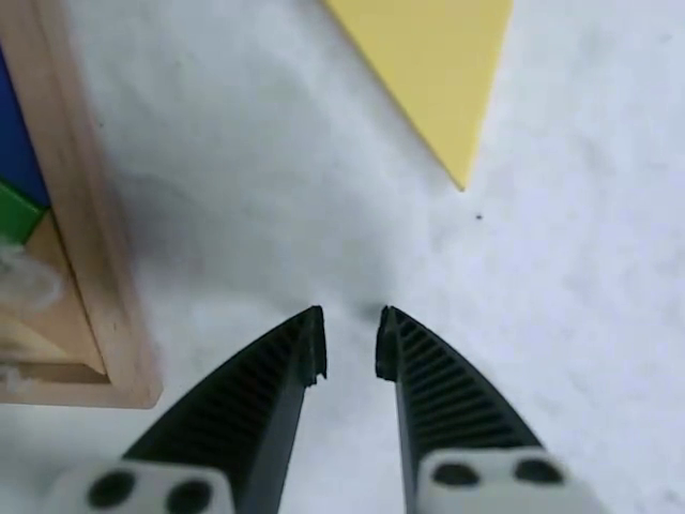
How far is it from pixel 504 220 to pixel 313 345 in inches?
2.14

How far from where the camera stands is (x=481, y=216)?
11.3 centimetres

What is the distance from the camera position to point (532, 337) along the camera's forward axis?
129 millimetres

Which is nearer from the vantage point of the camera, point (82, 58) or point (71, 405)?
point (82, 58)

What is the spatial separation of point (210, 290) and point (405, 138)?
0.212 ft

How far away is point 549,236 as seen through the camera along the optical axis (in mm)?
115

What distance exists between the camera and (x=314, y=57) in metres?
0.098

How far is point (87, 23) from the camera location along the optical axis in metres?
0.098

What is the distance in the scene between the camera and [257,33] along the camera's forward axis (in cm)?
9.7

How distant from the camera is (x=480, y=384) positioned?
0.099 meters

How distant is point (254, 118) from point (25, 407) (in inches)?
4.96

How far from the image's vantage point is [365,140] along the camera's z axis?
0.349 feet

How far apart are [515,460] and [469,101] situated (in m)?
0.064

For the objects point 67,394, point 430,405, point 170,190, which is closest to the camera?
point 430,405

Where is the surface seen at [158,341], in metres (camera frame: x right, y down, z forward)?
(-0.055, 0.024, 0.138)

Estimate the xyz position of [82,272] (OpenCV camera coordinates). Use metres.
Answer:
(-0.065, 0.004, 0.117)

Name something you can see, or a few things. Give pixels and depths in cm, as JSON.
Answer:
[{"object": "yellow triangle", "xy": [429, 64], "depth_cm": 9.0}]

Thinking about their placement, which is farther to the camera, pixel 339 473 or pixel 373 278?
pixel 339 473
